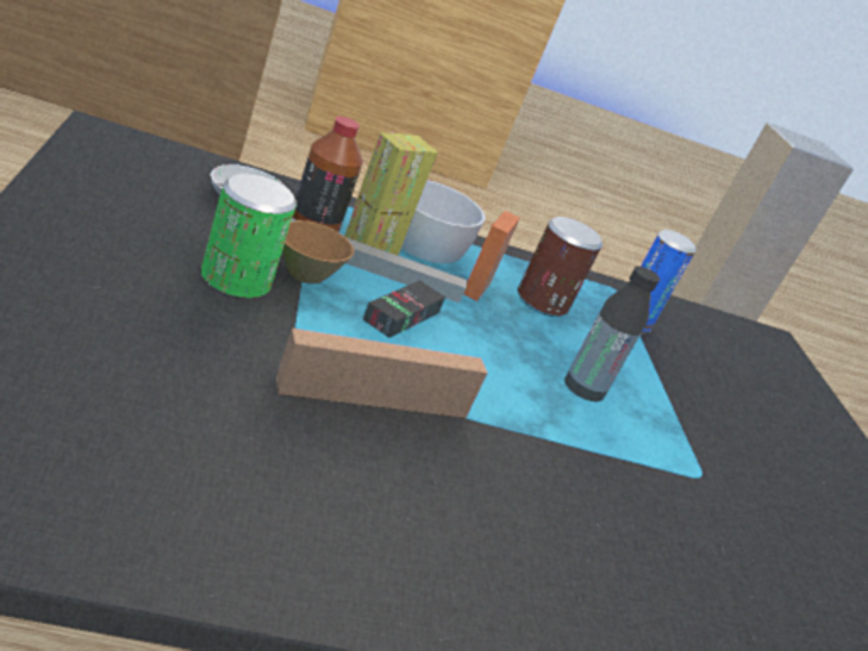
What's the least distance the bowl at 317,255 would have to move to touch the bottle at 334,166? About 2.6 inches.
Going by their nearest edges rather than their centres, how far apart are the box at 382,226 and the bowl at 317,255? About 2.2 inches.
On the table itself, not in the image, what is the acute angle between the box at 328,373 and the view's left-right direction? About 15 degrees.
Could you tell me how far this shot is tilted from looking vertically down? About 61 degrees.
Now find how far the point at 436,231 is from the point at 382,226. About 3.1 inches.
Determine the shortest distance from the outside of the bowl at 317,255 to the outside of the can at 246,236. About 0.5 inches.
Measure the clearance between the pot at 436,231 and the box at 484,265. About 1.1 inches.
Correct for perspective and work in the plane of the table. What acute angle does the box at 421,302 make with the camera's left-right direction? About 57 degrees.
